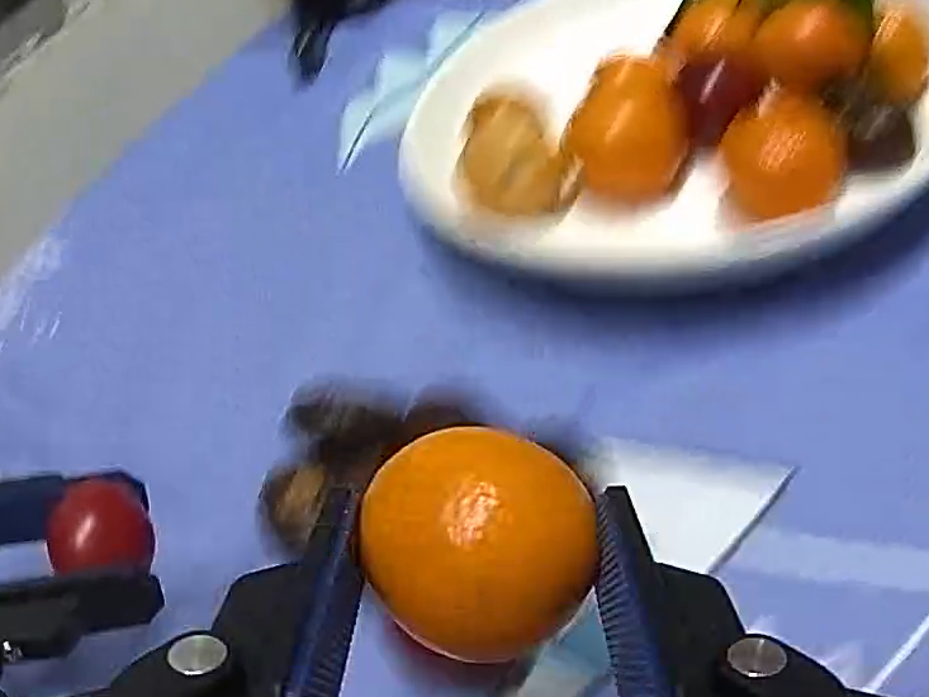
### Is the breadth of the orange smaller than 8 cm?
Yep

### distance camera the dark fruits
A rough figure will do. Answer in a sentence.
The range from the camera to the dark fruits is 23 cm.

### Of the two, the orange and the tomato, which one is farther back? Answer in a sentence.
Of the orange and the tomato, the more distant from the viewpoint is the tomato.

